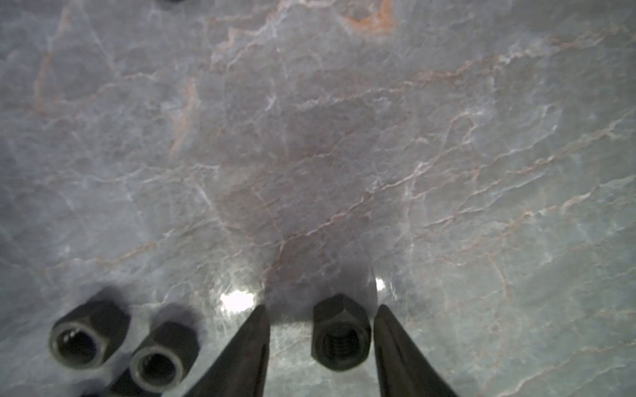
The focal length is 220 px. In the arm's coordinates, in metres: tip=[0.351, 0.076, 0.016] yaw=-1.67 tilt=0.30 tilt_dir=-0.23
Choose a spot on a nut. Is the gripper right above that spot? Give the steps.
Nut: at (341, 331)
Going straight down, the gripper lands at: (319, 321)
Error right in the image ~ 0.008 m
Error up in the image ~ -0.002 m
Image right, in the arm's axes = (cos(yaw), sin(yaw)) = (cos(-1.67), sin(-1.67)) = (-0.099, -0.995)
Image up, in the arm's axes = (-sin(yaw), cos(yaw)) = (0.995, -0.099)
Move = error right * image right + error up * image up = 0.008 * (-0.099, -0.995) + (-0.002) * (0.995, -0.099) = (-0.003, -0.008) m
Target = tip + move = (0.351, 0.076) + (-0.003, -0.008) = (0.348, 0.068) m
Distance to move = sqrt((-0.003)**2 + (-0.008)**2) = 0.009 m
Lined up (within 0.02 m)? 0.009 < 0.02, so yes
